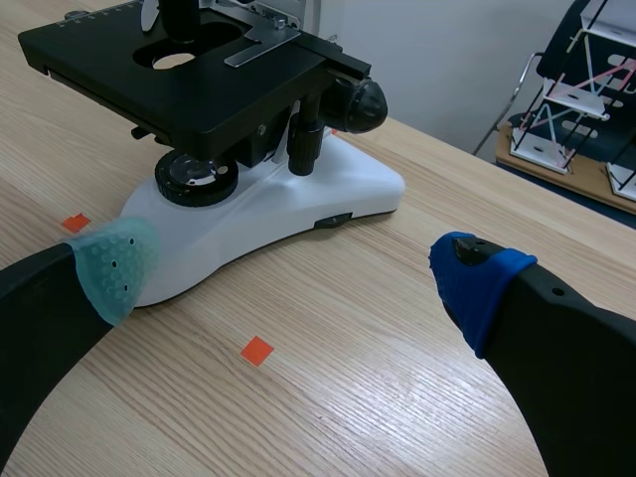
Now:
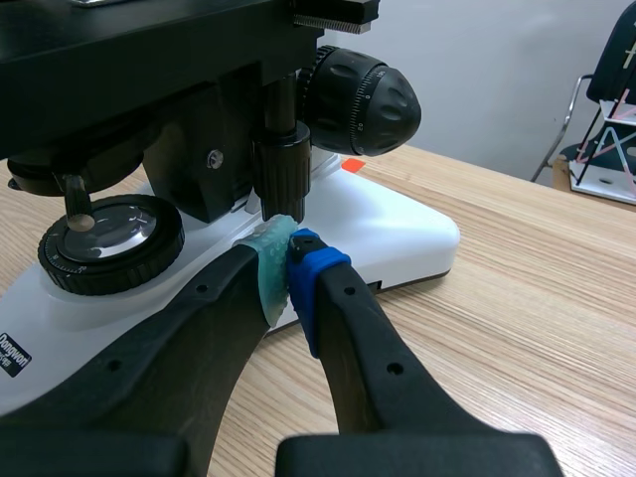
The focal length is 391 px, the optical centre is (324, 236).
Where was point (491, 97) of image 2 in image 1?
[457, 60]
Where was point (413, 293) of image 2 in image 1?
[372, 223]
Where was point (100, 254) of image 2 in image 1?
[193, 184]
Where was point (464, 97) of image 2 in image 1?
[434, 57]
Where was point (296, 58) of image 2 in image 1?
[323, 85]
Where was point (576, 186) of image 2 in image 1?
[514, 151]
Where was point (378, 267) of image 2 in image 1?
[350, 203]
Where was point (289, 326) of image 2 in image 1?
[292, 236]
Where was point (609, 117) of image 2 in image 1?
[547, 96]
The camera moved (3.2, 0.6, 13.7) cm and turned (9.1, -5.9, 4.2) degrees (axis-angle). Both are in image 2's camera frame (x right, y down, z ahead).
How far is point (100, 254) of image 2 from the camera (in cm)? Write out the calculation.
Match in image 1: (193, 184)
Lens distortion: small
Without the rotation = (193, 184) rotated by (-9.1, 5.9, -4.2) degrees = (236, 255)
Parallax in x = 236 - 100 = 136 px
Pixels from centre = 236 - 324 = -88 px
Depth = (focal length · move right - pixels from centre · move ahead) / parallax = (391 · 3.2 - (-88) · 13.7) / 136 = (1251.2 - (-1205.6)) / 136 = 2456.8 / 136 = 18.1 cm
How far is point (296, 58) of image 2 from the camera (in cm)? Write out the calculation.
Match in image 1: (323, 85)
Lens distortion: small
Without the rotation = (323, 85) rotated by (-9.1, 5.9, -4.2) degrees = (354, 151)
Parallax in y = 151 - 58 = 93 px
Pixels from centre = 151 - 236 = -85 px
Depth = (focal length · move down - pixels from centre · move ahead) / parallax = (391 · 0.6 - (-85) · 13.7) / 93 = (234.6 - (-1164.5)) / 93 = 1399.1 / 93 = 15.0 cm
